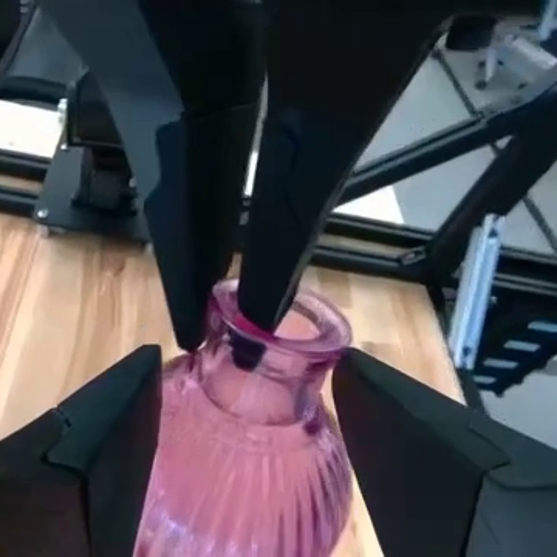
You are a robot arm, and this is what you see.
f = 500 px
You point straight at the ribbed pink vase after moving 0.2 cm left and 2.1 cm down.
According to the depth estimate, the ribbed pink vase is 10.5 cm from the camera.
